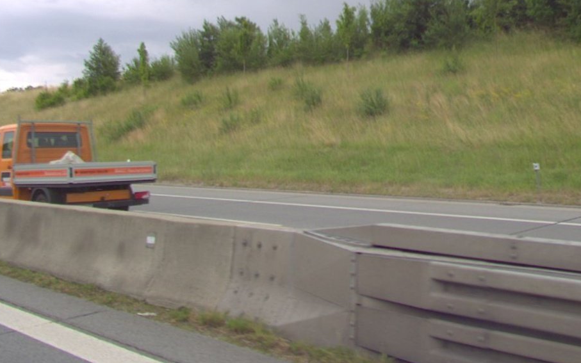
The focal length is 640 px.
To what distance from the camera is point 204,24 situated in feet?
192

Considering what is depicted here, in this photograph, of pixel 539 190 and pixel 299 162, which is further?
pixel 299 162

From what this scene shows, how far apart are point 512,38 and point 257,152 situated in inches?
670

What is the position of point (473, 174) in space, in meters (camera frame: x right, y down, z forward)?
(6.39, -0.21, 21.67)

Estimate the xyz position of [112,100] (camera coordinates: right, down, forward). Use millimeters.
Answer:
(-16326, -7414, 61579)

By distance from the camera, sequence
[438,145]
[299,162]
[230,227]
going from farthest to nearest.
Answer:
[299,162]
[438,145]
[230,227]

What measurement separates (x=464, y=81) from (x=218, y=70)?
1281 inches

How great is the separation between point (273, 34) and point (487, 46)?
19032 millimetres

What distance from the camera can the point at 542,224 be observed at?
508 inches

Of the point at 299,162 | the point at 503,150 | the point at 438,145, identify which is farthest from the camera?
the point at 299,162

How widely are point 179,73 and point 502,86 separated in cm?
3341

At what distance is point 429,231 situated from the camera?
12352 mm

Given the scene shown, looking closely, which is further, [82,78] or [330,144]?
[82,78]

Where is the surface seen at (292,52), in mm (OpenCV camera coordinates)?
(225, -9702, 49102)

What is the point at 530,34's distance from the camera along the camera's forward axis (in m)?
34.6

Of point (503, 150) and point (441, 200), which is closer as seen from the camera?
point (441, 200)

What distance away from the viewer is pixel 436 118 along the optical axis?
27573mm

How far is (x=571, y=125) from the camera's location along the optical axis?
72.1ft

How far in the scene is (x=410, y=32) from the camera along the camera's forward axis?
40594 mm

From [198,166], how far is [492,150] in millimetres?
12750

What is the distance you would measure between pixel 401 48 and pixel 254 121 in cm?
1287

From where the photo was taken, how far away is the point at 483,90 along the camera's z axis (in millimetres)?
28547

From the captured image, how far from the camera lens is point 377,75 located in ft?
128
